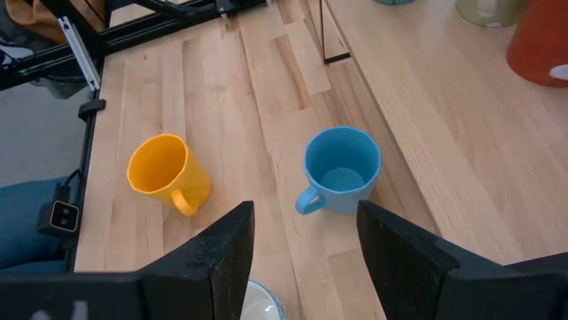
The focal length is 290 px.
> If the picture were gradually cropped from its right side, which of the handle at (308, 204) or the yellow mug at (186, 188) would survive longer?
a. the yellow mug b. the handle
a.
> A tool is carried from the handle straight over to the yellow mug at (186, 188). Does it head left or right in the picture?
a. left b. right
a.
